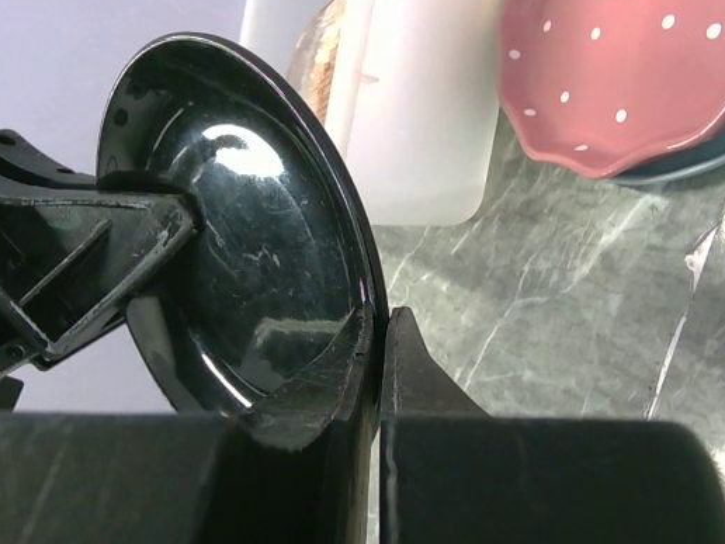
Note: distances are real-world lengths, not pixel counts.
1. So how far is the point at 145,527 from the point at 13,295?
0.228 m
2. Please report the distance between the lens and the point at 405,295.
0.469 m
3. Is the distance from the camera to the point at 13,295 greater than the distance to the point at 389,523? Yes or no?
Yes
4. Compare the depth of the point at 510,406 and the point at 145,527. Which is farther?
The point at 510,406
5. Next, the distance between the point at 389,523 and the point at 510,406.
0.320 m
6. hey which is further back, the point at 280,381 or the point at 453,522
The point at 280,381
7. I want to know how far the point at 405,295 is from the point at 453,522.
0.440 m
